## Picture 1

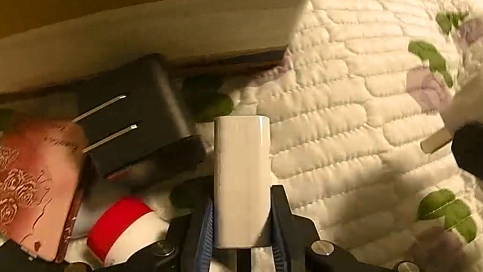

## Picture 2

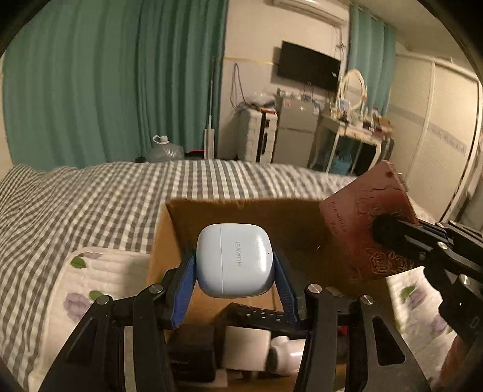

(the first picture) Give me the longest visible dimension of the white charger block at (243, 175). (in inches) 2.0 inches.
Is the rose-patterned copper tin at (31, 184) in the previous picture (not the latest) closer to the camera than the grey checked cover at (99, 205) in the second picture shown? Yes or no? Yes.
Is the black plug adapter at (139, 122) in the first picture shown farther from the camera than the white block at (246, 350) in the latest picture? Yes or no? No.
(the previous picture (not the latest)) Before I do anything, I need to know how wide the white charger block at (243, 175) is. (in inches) 0.8 inches.
